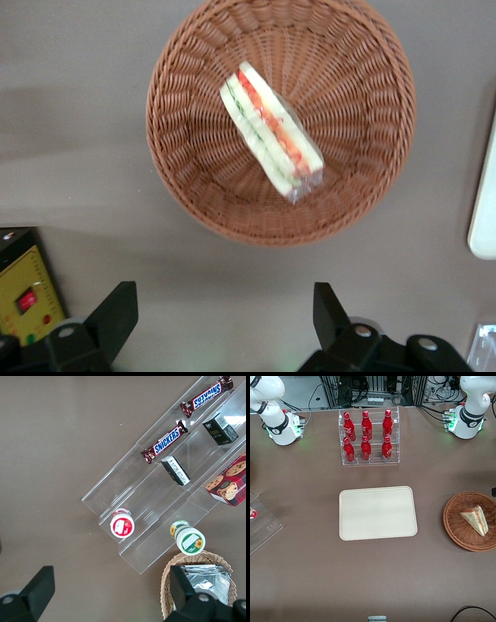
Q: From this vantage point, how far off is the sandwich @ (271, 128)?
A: approx. 11.5 in
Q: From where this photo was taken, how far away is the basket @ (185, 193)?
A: approx. 14.5 in
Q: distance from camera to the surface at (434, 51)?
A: approx. 13.5 in
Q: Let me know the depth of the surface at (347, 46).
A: approx. 12.8 in
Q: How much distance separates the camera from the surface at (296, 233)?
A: approx. 15.3 in
